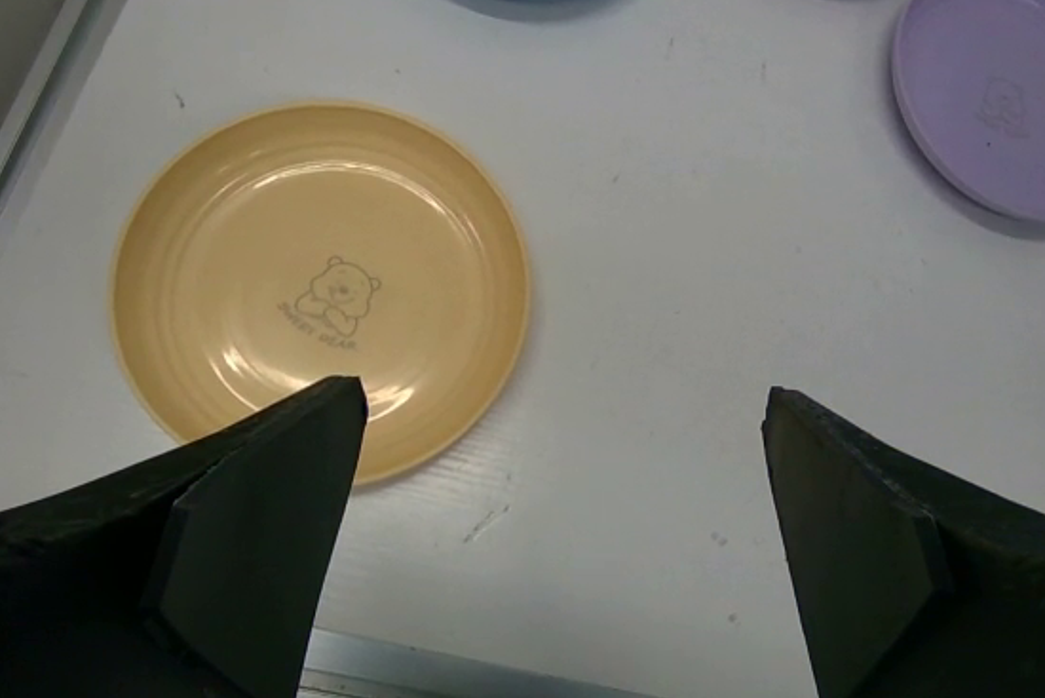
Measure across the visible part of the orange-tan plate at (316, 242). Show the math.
Physical size: about 19.6 cm
Edge pixels: (125, 236), (523, 333)
Apparent size = sqrt((523 - 125)^2 + (333 - 236)^2) = 410 px
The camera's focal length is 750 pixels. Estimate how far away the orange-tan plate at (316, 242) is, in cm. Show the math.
Depth = focal length * physical size / apparent size = 750 * 19.6 / 410 = 35.9 cm
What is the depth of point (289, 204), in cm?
38.8
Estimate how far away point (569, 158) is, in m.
0.436
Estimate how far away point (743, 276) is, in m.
0.440
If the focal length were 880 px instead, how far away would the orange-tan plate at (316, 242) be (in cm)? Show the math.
Depth = focal length * physical size / apparent size = 880 * 19.6 / 410 = 42.1 cm
